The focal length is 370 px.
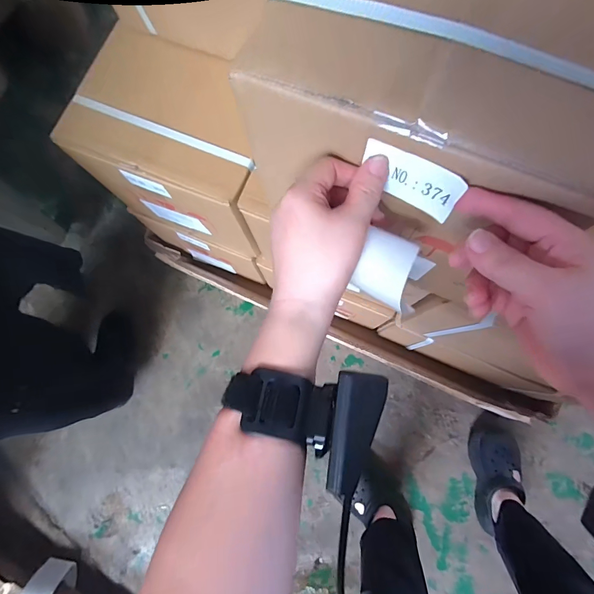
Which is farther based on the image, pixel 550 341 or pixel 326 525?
pixel 326 525

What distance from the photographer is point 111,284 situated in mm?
1057

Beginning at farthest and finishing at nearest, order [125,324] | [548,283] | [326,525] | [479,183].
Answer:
[125,324]
[326,525]
[479,183]
[548,283]

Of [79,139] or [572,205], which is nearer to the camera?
[572,205]

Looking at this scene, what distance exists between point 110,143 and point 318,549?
101.4 centimetres

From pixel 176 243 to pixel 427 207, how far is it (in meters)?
0.709

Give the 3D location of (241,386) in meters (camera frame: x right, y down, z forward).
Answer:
(-0.032, 0.051, 0.209)

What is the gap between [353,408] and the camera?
21.9cm

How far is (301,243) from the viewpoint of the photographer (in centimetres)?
23.1

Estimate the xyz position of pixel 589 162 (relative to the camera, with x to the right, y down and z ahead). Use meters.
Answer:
(0.166, -0.076, 0.209)

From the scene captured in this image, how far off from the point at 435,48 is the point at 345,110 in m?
0.064

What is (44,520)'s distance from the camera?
0.967 m

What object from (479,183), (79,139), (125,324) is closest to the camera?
(479,183)

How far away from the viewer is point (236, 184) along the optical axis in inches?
19.53

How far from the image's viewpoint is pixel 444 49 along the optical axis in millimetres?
220

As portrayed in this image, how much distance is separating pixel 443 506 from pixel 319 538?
33.5 centimetres

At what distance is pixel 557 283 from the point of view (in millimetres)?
195

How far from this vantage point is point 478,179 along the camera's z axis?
0.228m

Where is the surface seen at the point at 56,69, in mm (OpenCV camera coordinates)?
(-796, -752, 1221)

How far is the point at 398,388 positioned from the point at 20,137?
1.405 m

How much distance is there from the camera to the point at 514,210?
219 millimetres

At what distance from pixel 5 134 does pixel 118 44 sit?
88.9cm
